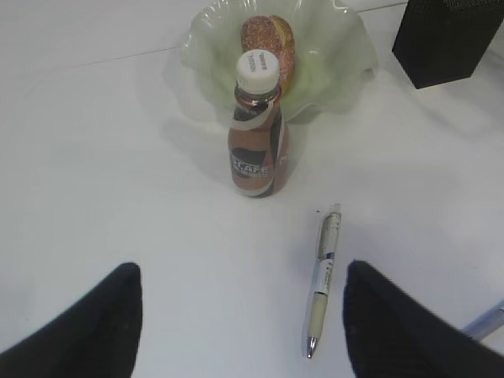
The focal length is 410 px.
Q1. Treating the picture as a map oriented with north at the top, which is further south: the white cap @ (257,67) or the bottle @ (260,132)?
A1. the bottle

Q2. If y coordinates were measured upward from the bottom edge of the photo, which of the bottle @ (260,132) or the white cap @ (257,67) would have the larger y?
A2. the white cap

